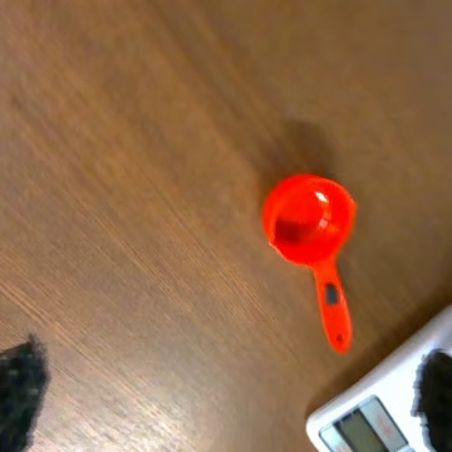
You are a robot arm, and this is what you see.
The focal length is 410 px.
To fix the centring error on the thin handle, should the camera be rotated right or left?
right
If the image centre were the origin and the x-axis pointed right, would the thin handle's x value be negative or positive?
positive
